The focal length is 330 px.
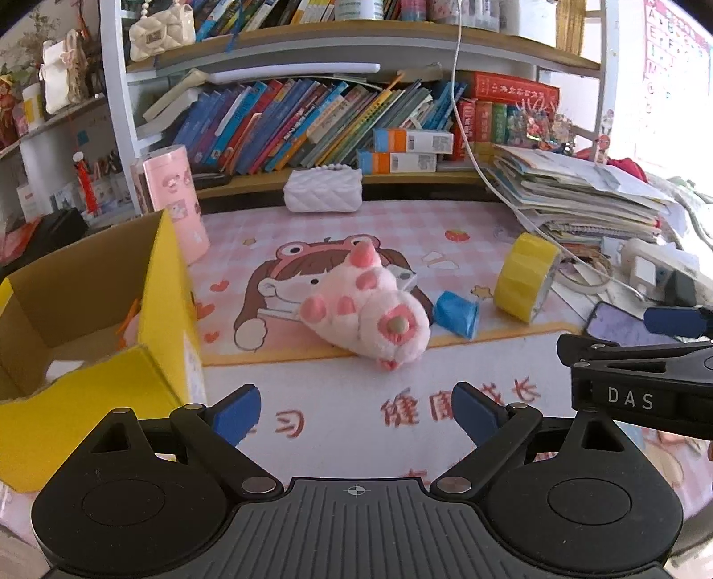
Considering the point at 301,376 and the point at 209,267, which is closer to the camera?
the point at 301,376

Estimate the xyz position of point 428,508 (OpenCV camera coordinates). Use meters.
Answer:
(0.013, 0.037, 0.053)

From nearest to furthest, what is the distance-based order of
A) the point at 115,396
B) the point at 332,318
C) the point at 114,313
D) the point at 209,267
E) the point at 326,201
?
the point at 115,396
the point at 332,318
the point at 114,313
the point at 209,267
the point at 326,201

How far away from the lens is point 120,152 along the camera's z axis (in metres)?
0.454

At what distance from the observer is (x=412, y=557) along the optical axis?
0.041 m

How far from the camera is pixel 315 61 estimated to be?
516mm

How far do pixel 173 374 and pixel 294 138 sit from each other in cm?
53.2

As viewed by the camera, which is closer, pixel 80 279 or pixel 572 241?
pixel 80 279

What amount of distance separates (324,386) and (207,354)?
12.0 centimetres

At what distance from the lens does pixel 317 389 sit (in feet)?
0.858

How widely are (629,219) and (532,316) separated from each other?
27.3 cm

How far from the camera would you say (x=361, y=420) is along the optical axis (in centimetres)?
23.9

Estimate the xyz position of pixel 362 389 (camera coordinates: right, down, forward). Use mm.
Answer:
(3, 66, 261)

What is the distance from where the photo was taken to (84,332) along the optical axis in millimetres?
304

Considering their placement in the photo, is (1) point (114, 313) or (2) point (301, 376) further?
(1) point (114, 313)

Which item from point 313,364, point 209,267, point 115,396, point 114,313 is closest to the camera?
point 115,396

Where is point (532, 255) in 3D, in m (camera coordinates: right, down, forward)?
(0.160, -0.047, 0.275)

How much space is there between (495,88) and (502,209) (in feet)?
0.885

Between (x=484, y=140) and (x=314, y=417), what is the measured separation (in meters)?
0.662

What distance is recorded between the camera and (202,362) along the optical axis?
0.283m

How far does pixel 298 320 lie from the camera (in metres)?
0.327

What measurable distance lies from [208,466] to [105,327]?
36.9 centimetres

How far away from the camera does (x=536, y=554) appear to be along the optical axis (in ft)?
0.121
